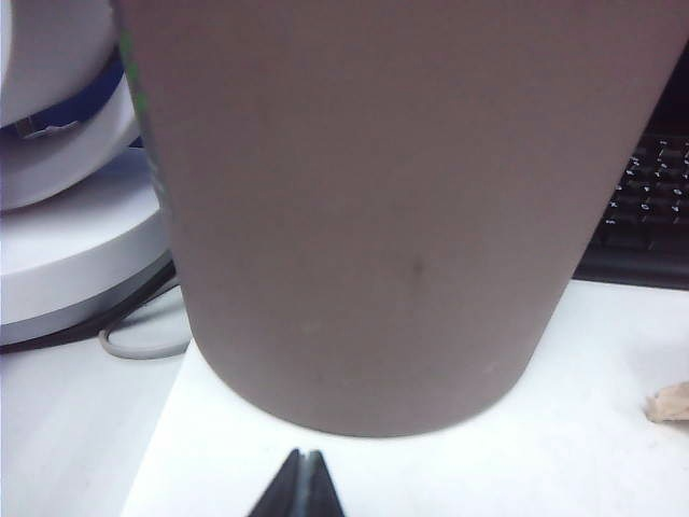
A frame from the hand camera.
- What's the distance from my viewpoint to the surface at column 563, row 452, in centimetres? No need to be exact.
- 17 cm
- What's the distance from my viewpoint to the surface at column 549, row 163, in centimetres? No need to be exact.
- 11 cm
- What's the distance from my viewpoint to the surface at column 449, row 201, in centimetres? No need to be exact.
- 11 cm
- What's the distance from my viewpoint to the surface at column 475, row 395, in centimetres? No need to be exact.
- 16 cm
